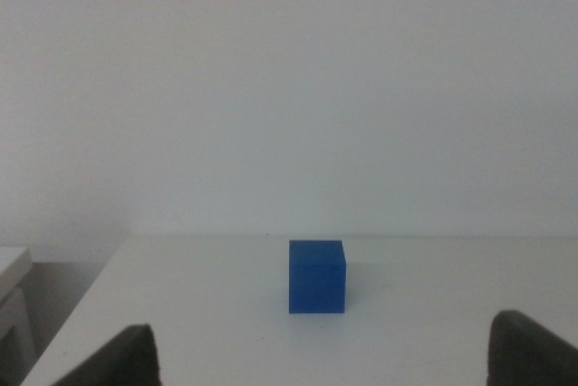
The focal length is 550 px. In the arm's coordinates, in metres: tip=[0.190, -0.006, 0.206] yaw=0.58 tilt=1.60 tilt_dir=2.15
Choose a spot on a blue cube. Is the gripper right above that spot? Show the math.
Blue cube: at (317, 258)
Spot straight below the gripper: below the image
Error right in the image ≈ 0.005 m
Error up in the image ≈ 0.341 m
Image right, in the arm's axes = (cos(yaw), sin(yaw)) = (cos(0.58), sin(0.58)) = (0.836, 0.548)
Image up, in the arm's axes = (-sin(yaw), cos(yaw)) = (-0.548, 0.836)
Move = error right × image right + error up × image up = 0.005 × (0.836, 0.548) + 0.341 × (-0.548, 0.836) = (-0.183, 0.288) m
New position = tip + move = (0.190, -0.006) + (-0.183, 0.288) = (0.007, 0.282) m
Length of the move = √((-0.183)² + 0.288²) = 0.341 m
Lined up (within 0.02 m)? 0.341 ≥ 0.02, so no
